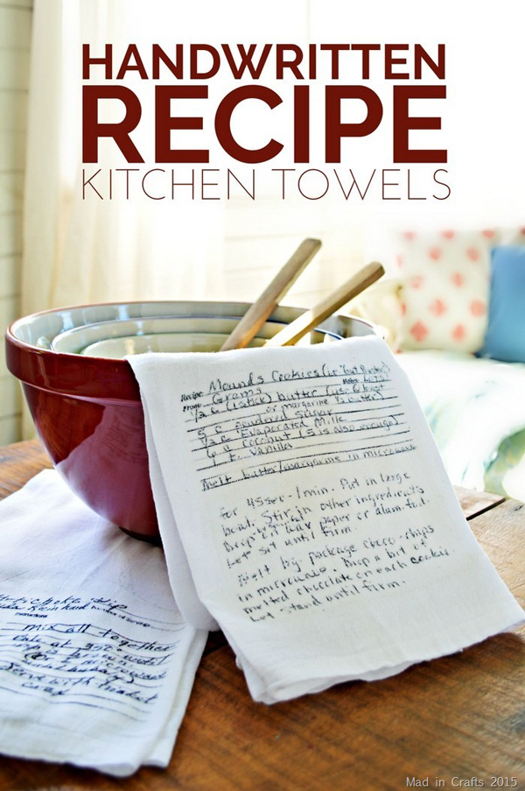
For a two-finger grasp, how wide is the red ceramic mixing bowl (centimeters)? 25.3
Please determine how far apart the red ceramic mixing bowl at 111,399 and the wooden spoon at 327,306 are. Use centimeters. 21.9
